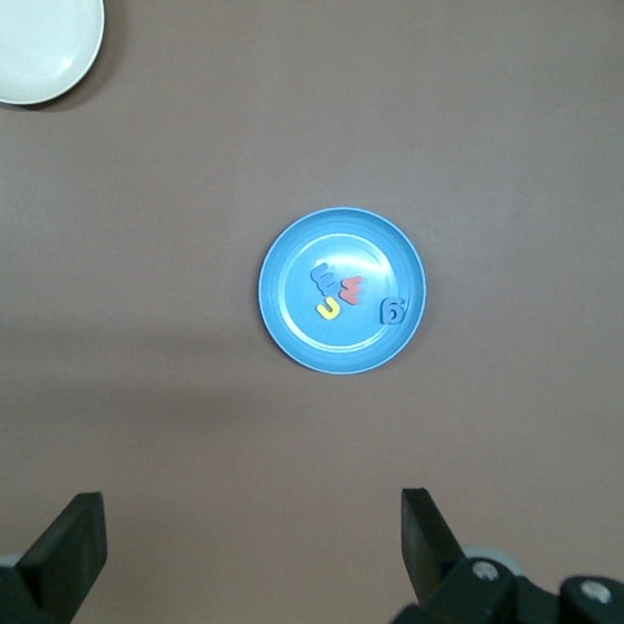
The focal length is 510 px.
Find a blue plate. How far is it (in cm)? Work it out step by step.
Position in the image: (341, 280)
Edges: (283, 349), (401, 232)
Size in the image = √((401 - 283)² + (349 - 232)²) = 166 px
Actual size ≈ 19.6 cm
Distance = focal length × actual size / size in the image = 510 × 19.6 / 166 = 60.2 cm
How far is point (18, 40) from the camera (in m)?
0.589
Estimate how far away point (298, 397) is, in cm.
62.7
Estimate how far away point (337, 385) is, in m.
0.625
